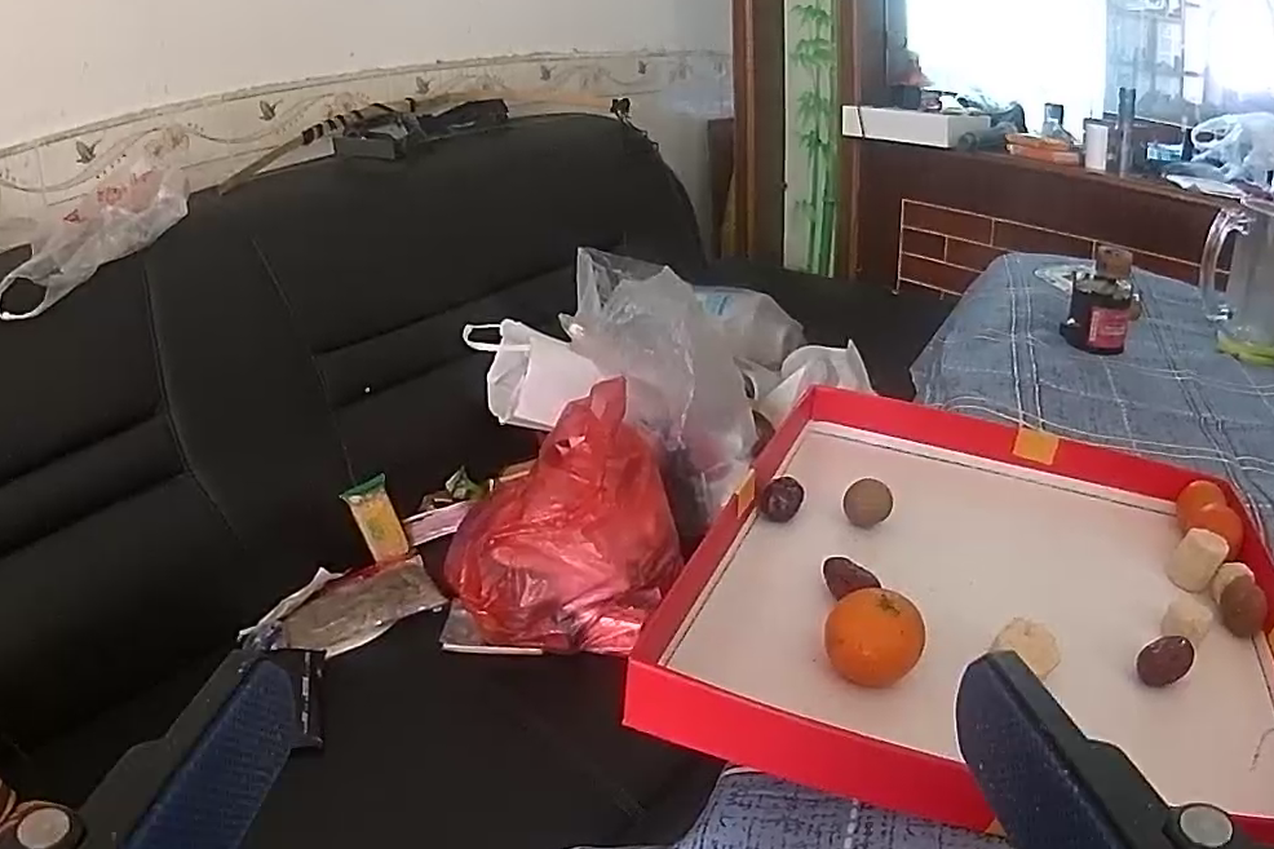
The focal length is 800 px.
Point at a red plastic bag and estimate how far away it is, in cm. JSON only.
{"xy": [565, 562], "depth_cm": 71.5}
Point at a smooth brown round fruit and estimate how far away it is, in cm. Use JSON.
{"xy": [866, 504], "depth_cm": 34.7}
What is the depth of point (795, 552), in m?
0.34
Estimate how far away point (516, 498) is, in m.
0.76
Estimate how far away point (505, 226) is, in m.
1.17
